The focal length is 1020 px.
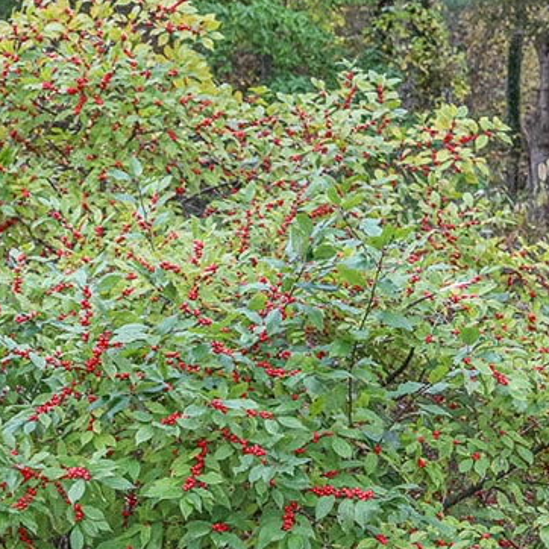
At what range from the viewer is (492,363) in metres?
3.36

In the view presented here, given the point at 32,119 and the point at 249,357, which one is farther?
the point at 32,119

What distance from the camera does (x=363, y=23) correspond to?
69.4 feet

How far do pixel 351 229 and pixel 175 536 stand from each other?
132 cm

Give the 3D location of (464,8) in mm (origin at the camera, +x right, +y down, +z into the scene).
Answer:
(4552, -6333, 25927)

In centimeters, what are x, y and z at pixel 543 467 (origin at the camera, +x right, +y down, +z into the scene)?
(105, 75, 396)

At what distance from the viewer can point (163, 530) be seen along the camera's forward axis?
3.18 meters

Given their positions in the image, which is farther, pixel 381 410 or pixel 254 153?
pixel 254 153

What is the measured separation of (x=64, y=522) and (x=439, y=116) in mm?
2420

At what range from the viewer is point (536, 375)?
11.8ft

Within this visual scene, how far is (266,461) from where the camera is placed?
2.91 meters

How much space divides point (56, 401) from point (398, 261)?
45.4 inches

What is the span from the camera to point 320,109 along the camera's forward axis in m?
4.74

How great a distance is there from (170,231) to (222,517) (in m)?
1.18

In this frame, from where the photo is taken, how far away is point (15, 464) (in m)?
2.81

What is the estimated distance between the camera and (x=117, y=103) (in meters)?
4.49

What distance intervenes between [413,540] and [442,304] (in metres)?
0.78

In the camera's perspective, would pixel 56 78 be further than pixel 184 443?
Yes

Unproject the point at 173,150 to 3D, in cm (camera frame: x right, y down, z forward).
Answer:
(-46, -55, 467)

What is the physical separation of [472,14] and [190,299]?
56.0 feet

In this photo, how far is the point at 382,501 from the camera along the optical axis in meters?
3.15

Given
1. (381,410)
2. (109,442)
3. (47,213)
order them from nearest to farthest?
(109,442) < (381,410) < (47,213)

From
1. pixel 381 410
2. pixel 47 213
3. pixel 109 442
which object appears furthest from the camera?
pixel 47 213
